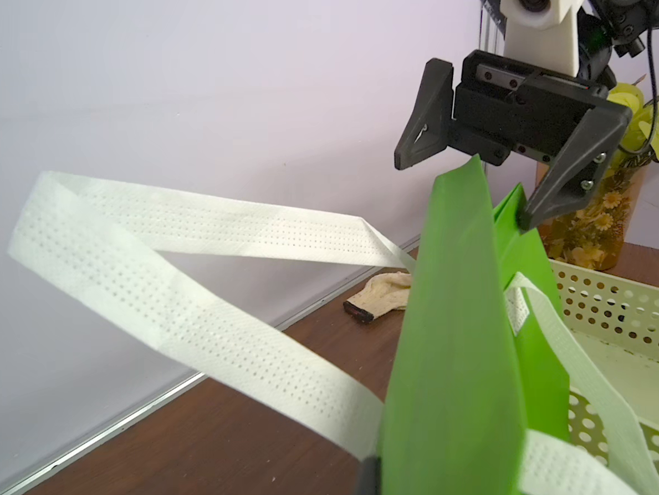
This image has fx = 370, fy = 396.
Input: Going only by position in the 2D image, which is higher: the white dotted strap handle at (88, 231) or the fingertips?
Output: The white dotted strap handle at (88, 231)
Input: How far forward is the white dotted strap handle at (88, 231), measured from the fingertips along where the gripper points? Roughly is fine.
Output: Approx. 1in
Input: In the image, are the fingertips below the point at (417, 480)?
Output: No
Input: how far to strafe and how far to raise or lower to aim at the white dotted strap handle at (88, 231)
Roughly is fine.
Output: 3in to the left, 2in up
